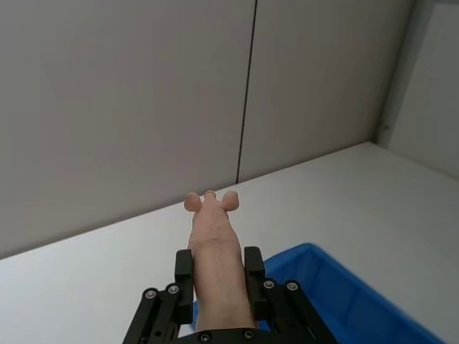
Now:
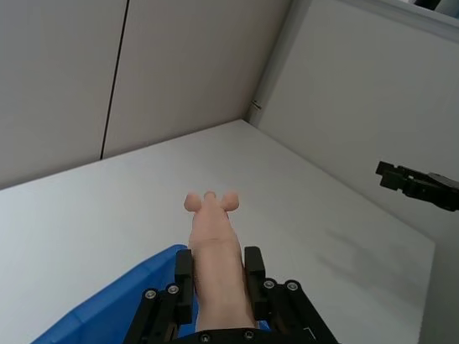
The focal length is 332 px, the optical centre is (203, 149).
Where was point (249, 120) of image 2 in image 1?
[378, 141]
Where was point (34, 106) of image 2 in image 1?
[186, 141]
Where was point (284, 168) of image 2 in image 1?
[421, 186]
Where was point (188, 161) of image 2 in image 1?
[314, 182]
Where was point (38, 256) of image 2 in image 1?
hidden
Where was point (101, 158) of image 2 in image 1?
[236, 182]
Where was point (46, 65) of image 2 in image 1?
[193, 109]
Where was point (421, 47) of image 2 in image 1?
out of view
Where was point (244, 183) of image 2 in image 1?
[375, 201]
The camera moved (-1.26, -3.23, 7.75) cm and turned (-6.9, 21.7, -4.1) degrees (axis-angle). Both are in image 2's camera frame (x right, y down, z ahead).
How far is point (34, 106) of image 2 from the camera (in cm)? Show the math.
Match in image 1: (186, 141)
Lens distortion: small
With the camera's turn undone = (186, 141) rotated by (6.9, -21.7, 4.1) degrees = (52, 91)
Shift in x = 52 - 34 = 18 px
Pixels from centre = 52 - 203 = -151 px
Depth = (focal length * move right - pixels from centre * move ahead) / shift = (332 * (-1.26) - (-151) * 7.75) / 18 = (-418.32 - (-1170.25)) / 18 = 751.93 / 18 = 41.8 cm
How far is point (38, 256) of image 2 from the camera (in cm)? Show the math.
Match in image 1: hidden, so can't triangulate
Depth ~ 36.4 cm
